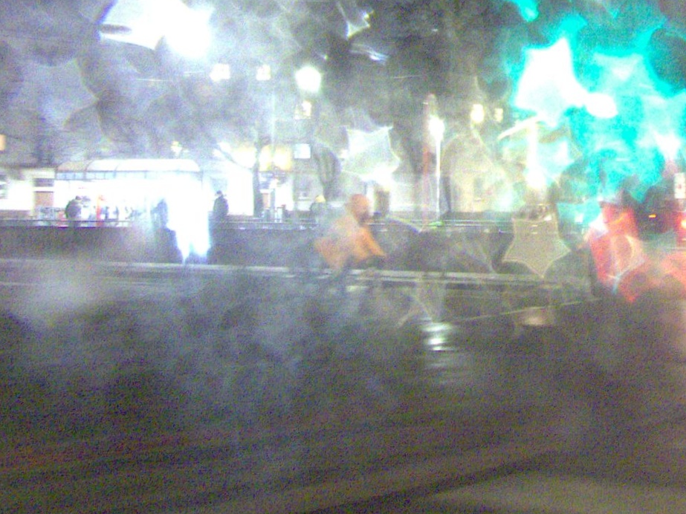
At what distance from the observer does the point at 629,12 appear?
6103mm

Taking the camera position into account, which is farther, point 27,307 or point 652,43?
point 652,43

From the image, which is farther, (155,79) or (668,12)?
(155,79)

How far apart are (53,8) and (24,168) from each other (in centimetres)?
1216

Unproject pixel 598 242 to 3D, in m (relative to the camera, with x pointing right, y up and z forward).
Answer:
(2.31, 0.11, 6.35)

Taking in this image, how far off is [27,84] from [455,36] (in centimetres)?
3455

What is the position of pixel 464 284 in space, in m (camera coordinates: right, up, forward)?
(2.20, -0.50, 13.10)

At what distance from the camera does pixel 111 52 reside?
58.8m

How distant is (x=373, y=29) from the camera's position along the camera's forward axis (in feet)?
117

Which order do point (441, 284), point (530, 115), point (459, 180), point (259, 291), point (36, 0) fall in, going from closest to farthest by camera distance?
point (259, 291) < point (441, 284) < point (530, 115) < point (459, 180) < point (36, 0)

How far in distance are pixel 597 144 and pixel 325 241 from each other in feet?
12.3

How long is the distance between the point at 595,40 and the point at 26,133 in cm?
5743

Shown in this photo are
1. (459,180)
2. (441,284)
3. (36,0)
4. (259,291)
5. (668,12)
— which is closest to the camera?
(259,291)

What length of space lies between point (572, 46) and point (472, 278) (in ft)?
23.6

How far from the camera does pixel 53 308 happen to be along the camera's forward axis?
534cm

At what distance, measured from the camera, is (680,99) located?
236 inches

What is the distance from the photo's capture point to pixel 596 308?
6.33 m

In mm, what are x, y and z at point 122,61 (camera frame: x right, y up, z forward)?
(-16428, 14481, 58945)

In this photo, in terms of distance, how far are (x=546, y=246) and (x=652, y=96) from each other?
7074 millimetres

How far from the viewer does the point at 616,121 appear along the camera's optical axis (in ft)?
20.7

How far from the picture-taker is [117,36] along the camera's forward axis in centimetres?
5837

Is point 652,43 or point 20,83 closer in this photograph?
point 652,43

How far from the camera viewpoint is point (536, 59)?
28.7 m
